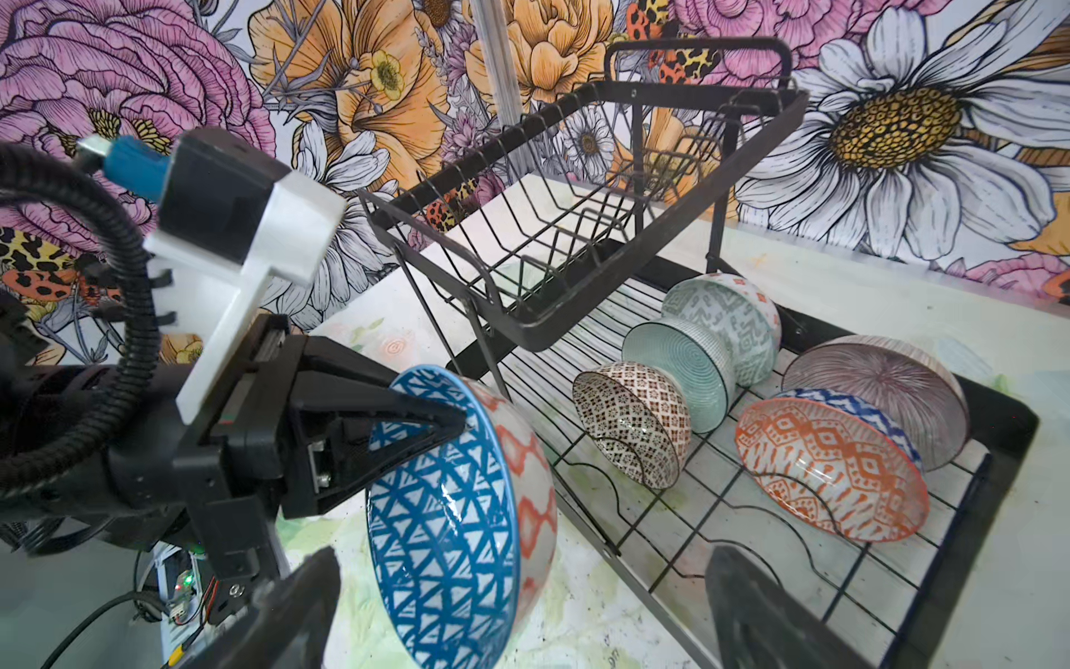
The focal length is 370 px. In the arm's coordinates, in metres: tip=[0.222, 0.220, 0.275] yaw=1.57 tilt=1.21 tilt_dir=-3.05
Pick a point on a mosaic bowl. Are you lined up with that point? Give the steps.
Mosaic bowl: pixel (830, 456)
Spot straight below the gripper: (604, 666)
Error right in the image ≈ 0.208 m
Error up in the image ≈ 0.122 m
Image right, in the arm's axes = (cos(yaw), sin(yaw)) = (cos(1.57), sin(1.57)) = (0.001, 1.000)
Image up, in the arm's axes = (-sin(yaw), cos(yaw)) = (-1.000, 0.001)
Move = error right · image right + error up · image up = 0.208 · (0.001, 1.000) + 0.122 · (-1.000, 0.001) = (-0.122, 0.208) m
New position = tip + move = (0.222, 0.220) + (-0.122, 0.208) = (0.100, 0.428) m
Distance to move = √((-0.122)² + 0.208²) = 0.241 m
Lined up (within 0.02 m)? 0.241 ≥ 0.02, so no
